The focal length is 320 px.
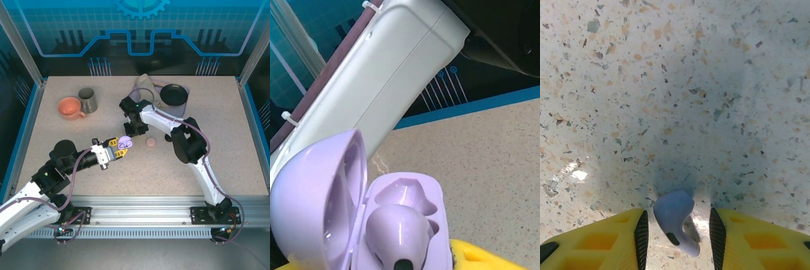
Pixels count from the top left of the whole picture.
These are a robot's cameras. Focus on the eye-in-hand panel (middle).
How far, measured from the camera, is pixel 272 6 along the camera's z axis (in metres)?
0.822

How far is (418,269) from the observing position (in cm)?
5.9

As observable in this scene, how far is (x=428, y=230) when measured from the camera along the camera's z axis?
0.067m

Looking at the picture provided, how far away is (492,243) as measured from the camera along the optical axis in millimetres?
450

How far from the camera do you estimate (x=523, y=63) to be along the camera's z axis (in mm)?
208

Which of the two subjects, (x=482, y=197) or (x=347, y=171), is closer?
(x=347, y=171)

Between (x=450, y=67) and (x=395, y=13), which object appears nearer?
(x=395, y=13)

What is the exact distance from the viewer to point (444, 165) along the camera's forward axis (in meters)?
0.650

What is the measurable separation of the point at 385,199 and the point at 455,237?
435 mm

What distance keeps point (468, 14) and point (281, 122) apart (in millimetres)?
715

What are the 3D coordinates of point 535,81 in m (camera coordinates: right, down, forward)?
(0.297, -0.121, 0.744)

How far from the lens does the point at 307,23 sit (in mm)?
860

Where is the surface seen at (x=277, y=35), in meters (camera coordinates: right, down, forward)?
(-0.334, -0.260, 0.840)

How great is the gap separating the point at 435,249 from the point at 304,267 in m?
0.025

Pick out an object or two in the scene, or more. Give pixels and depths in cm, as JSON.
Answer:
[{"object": "case lid", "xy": [320, 217], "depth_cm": 5.6}]

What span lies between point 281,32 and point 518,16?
0.791m

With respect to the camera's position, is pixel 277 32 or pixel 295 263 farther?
pixel 277 32

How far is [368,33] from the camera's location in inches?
8.07
